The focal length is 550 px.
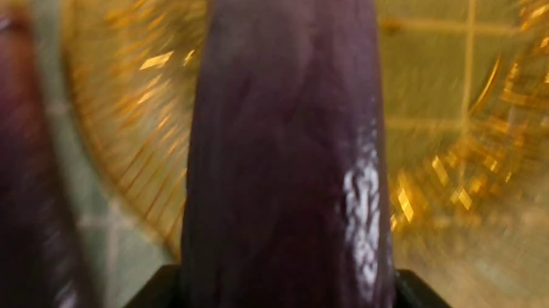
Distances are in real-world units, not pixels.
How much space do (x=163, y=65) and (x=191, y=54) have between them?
1.1cm

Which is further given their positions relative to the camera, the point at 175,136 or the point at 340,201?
the point at 175,136

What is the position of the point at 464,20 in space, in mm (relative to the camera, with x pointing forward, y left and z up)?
(233, -79, 56)

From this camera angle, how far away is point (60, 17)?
8.10 inches

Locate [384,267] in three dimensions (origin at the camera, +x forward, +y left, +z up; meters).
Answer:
(0.091, -0.018, -0.019)

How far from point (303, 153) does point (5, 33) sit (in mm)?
160

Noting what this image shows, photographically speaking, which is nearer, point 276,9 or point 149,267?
point 276,9

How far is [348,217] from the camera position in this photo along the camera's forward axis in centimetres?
8.6

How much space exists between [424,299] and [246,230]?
3.6cm

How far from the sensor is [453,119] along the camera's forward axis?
236 millimetres

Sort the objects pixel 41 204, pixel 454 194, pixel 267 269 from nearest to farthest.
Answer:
pixel 267 269
pixel 41 204
pixel 454 194

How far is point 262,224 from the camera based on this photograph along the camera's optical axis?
8.5 centimetres

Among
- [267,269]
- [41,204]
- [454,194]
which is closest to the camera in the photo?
[267,269]

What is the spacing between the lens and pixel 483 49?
23.6 cm

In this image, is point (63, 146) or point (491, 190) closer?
point (63, 146)

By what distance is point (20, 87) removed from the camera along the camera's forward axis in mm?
202

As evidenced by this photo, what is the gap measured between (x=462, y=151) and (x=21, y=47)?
0.180 metres

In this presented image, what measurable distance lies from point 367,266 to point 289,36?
0.126 ft

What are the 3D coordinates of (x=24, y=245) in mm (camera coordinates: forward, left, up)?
(199, 90, -33)

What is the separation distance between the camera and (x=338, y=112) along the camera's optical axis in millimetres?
88

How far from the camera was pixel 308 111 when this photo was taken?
0.285 ft

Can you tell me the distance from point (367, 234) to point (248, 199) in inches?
0.78

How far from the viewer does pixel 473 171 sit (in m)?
0.239
